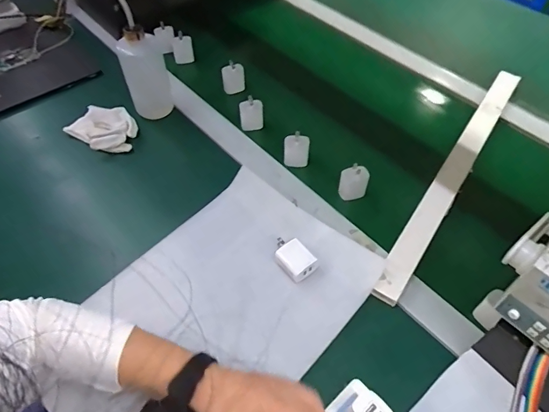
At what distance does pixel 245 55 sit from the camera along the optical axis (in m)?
1.040

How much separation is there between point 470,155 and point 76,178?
67.3 cm

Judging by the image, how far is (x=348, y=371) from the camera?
479mm

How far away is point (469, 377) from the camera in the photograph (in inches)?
18.08

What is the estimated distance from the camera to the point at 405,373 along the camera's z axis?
0.478 meters

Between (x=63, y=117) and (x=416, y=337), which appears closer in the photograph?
(x=416, y=337)

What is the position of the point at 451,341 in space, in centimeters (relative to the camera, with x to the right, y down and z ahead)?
(22.2, 17.0, 50.9)

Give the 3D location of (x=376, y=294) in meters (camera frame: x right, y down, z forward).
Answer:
(0.133, 0.115, 0.528)

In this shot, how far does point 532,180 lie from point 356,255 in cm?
41.7

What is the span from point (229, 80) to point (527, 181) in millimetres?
594

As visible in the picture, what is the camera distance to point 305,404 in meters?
0.397

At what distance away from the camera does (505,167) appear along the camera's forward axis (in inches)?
29.60

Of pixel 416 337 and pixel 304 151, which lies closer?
pixel 416 337

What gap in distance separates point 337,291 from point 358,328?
5.4 cm

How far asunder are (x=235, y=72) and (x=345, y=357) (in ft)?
1.871

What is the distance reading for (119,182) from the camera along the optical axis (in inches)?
28.14

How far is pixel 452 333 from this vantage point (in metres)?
0.517

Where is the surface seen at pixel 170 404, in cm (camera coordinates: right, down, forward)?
(-10.9, 20.6, 42.3)

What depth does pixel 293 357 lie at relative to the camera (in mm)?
489

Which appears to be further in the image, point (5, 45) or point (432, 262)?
point (5, 45)

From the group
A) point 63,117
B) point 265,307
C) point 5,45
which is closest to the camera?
point 265,307

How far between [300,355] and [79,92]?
65.3 cm

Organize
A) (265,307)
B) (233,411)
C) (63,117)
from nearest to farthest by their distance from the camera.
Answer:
(233,411)
(265,307)
(63,117)
